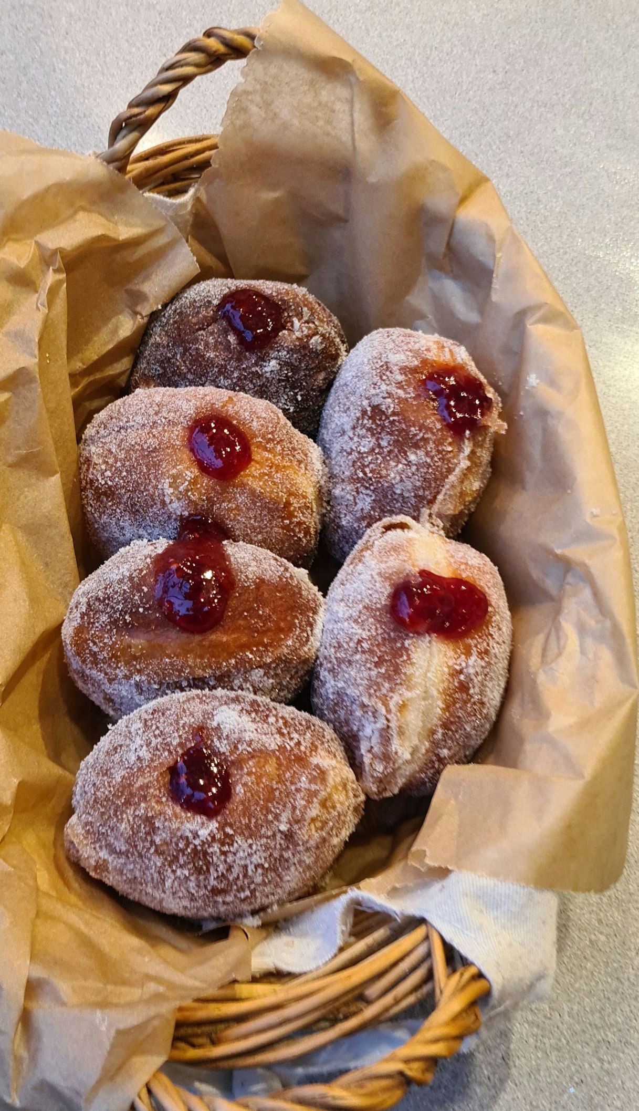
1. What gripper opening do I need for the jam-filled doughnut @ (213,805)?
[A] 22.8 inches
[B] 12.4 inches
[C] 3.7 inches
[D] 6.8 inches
[C] 3.7 inches
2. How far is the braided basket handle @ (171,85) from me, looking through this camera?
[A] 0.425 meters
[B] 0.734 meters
[A] 0.425 meters
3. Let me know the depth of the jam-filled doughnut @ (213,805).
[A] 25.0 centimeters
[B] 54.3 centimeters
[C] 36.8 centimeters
[C] 36.8 centimeters
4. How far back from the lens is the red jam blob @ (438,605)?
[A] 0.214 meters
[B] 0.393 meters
[B] 0.393 meters
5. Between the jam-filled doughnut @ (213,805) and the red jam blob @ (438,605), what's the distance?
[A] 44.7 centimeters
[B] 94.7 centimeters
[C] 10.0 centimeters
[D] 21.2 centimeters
[C] 10.0 centimeters
